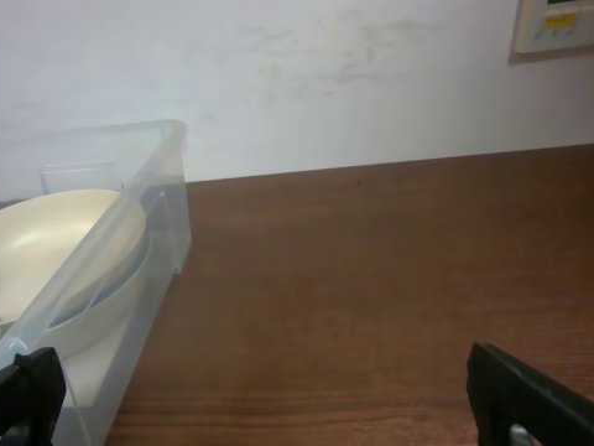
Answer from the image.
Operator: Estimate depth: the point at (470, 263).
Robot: Roughly 401 mm.
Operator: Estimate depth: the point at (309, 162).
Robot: Roughly 616 mm.
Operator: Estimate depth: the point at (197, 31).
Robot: Roughly 509 mm.
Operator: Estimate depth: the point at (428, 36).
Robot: Roughly 534 mm.
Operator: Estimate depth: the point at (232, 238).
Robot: Roughly 468 mm.
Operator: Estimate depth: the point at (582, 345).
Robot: Roughly 313 mm.
